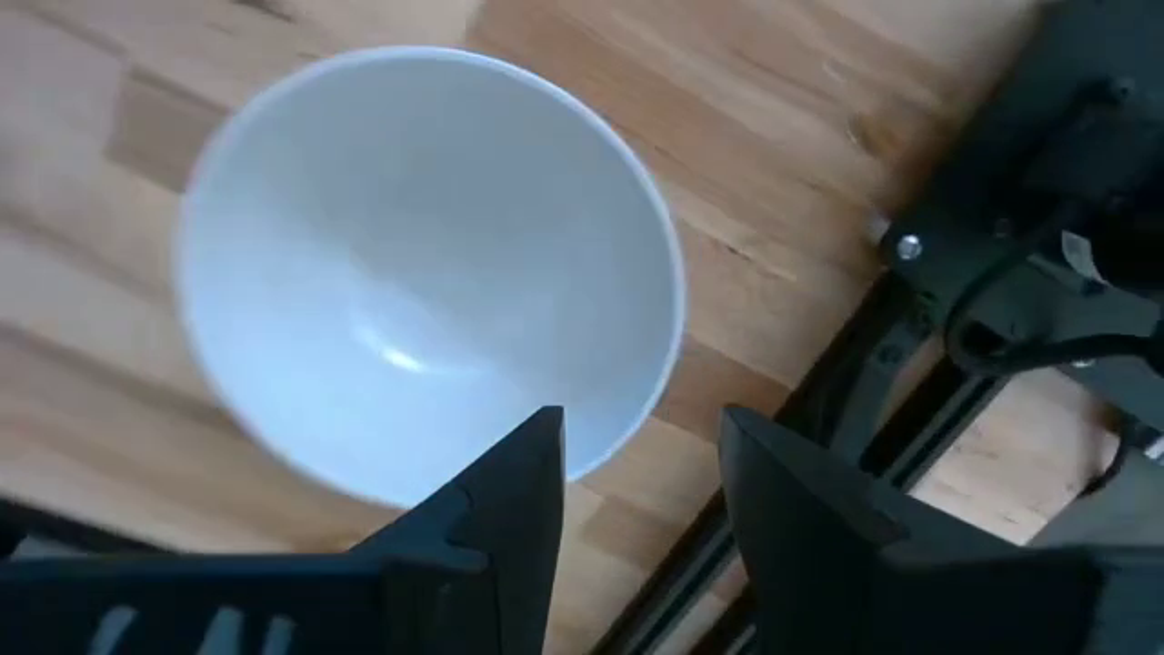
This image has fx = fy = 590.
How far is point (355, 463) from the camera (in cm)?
21.4
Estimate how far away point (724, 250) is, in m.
0.262
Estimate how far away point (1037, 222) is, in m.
0.223
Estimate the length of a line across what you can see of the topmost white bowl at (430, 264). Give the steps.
Actual span ~ 15.1 cm
Opposite edges: (182, 311), (674, 229)
Span in pixels = sqrt((674 - 182)**2 + (311 - 229)**2) = 499 px
